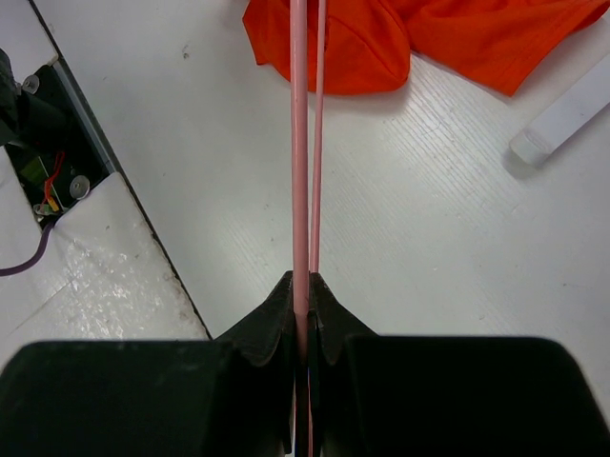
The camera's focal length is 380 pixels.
closest between the spot at pixel x=237, y=224 and the spot at pixel x=95, y=136	spot at pixel x=237, y=224
range to the spot at pixel x=403, y=291 (cm)	32.9
the spot at pixel x=423, y=37 distance from viewpoint (cm)	34.0
3D distance between the spot at pixel x=72, y=59 and the spot at pixel x=423, y=37 (cm)	44.2
3D dist the spot at pixel x=237, y=224 to the spot at pixel x=161, y=131 (cm)	15.0
the spot at pixel x=221, y=82 ↔ the spot at pixel x=403, y=291 distance (cm)	29.5
camera depth of the spot at pixel x=161, y=131 (cm)	43.1
